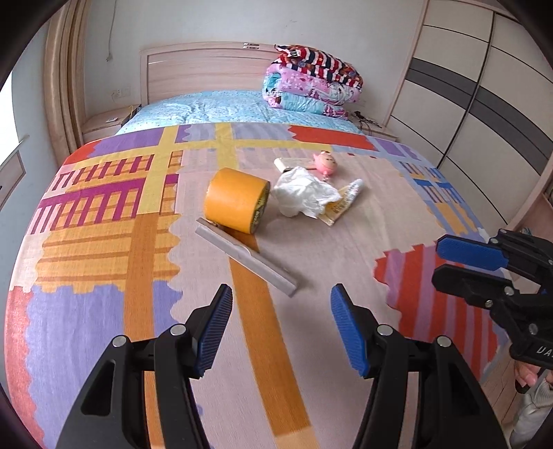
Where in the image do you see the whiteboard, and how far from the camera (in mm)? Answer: I don't see any whiteboard in this image.
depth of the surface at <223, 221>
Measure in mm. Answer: 163 mm
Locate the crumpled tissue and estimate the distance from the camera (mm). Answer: <304, 195>, 185 mm
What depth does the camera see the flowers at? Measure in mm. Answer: I can't see the flowers here.
